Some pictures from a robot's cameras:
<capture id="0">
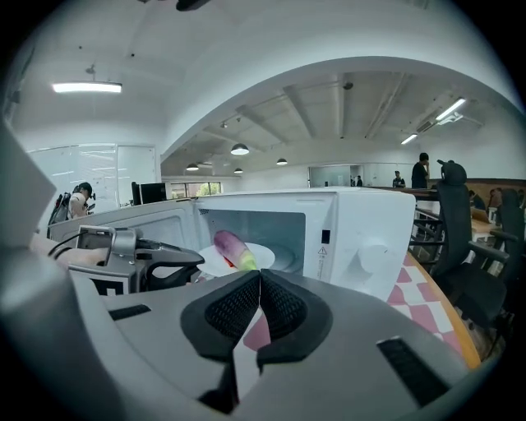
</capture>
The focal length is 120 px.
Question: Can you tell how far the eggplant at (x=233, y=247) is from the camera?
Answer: Close to 20.4 cm.

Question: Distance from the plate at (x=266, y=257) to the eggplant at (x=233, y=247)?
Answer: Roughly 7.2 cm.

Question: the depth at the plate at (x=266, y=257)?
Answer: 23.4 cm.

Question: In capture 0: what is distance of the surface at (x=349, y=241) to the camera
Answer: The surface at (x=349, y=241) sits about 12.6 cm away.

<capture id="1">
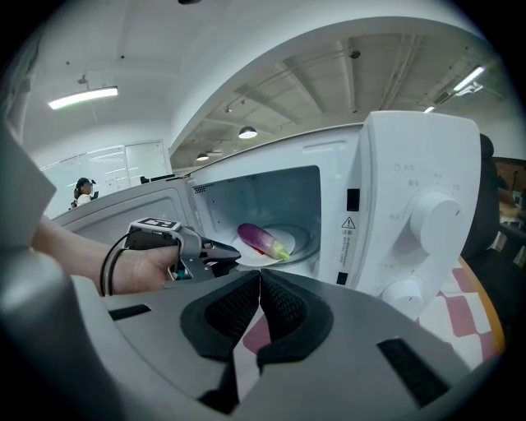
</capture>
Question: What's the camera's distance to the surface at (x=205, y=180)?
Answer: Estimated at 22.7 cm.

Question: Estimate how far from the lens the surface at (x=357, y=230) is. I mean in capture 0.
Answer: It's 12.0 cm away.

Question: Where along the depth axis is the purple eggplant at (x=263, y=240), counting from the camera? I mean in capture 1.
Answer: Roughly 24.4 cm from the viewpoint.

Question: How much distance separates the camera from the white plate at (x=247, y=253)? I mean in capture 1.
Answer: Around 26.6 cm.

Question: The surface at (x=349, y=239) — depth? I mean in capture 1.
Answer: Approximately 10.8 cm.

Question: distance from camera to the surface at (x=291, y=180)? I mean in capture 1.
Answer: The camera is 38.4 cm from the surface at (x=291, y=180).

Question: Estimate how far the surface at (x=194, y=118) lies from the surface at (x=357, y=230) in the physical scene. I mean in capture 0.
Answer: Around 246.3 cm, point to point.

